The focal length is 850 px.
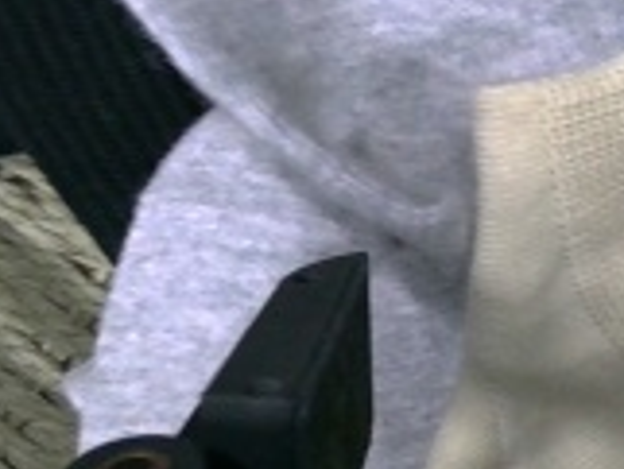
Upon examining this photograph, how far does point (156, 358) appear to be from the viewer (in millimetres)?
126

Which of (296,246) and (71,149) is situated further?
(71,149)

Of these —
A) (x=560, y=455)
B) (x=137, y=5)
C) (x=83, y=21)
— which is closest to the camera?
(x=137, y=5)

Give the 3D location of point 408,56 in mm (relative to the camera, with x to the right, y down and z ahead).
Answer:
(13, -24, 112)

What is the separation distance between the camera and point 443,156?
11.1 centimetres

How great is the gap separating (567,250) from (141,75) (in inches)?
2.85

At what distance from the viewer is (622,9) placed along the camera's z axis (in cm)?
12.0

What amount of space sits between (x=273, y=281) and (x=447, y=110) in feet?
0.108

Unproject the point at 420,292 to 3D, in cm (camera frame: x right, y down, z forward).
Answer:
(1.6, 0.8, 11.9)

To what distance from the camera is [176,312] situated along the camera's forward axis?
0.123 meters

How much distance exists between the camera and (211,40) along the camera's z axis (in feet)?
0.320

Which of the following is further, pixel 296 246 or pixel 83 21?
pixel 83 21

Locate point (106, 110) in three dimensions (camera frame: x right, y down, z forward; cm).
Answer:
(-3.1, -1.9, 14.1)

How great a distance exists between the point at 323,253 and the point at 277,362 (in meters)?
0.042

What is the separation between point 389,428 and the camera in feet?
0.405

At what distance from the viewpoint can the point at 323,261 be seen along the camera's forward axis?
117 millimetres

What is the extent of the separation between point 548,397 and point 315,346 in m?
0.049

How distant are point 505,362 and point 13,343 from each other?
100 millimetres

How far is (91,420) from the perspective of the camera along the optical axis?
0.431 ft

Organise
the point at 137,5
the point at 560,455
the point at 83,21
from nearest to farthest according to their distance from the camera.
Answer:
the point at 137,5 < the point at 560,455 < the point at 83,21

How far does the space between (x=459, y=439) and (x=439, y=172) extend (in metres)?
0.037

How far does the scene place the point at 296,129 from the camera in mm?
101

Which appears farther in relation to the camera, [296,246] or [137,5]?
[296,246]
